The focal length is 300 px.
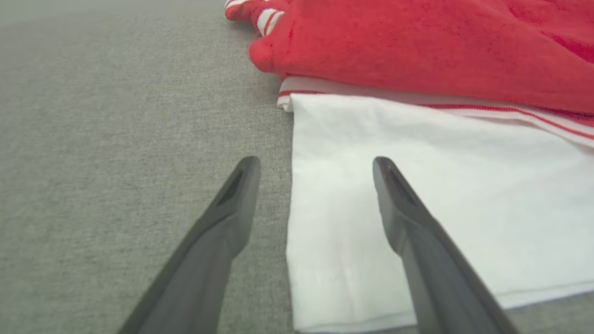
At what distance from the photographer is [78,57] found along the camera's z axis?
221 mm

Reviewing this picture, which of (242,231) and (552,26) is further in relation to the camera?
(552,26)

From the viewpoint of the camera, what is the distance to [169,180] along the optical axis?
137mm

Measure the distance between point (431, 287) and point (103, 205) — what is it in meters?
0.131

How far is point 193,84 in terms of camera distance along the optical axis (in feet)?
0.590

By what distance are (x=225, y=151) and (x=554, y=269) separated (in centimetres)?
14.1

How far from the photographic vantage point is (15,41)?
10.38 inches

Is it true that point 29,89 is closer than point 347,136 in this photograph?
No

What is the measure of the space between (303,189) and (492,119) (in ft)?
0.294

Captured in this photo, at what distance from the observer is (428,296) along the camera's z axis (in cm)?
6.4

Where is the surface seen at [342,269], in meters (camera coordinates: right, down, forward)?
(0.016, 0.036, 0.105)

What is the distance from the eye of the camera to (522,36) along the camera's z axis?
11.2cm

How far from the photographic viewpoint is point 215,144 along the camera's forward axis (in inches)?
5.79

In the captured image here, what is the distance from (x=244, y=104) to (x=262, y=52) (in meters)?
0.035

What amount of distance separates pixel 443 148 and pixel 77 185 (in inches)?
6.52

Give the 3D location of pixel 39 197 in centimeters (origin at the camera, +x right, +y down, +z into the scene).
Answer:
(-11.5, 1.4, 13.9)

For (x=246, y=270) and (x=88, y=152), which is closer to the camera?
(x=246, y=270)

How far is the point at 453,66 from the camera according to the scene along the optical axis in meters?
0.121

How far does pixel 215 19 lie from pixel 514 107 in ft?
0.754

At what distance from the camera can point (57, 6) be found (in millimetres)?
570

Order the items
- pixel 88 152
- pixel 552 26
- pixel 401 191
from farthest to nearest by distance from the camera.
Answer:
pixel 552 26, pixel 88 152, pixel 401 191

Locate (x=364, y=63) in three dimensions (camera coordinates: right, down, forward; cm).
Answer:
(3.0, -4.7, 12.9)

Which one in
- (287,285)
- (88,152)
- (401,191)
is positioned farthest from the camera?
(88,152)
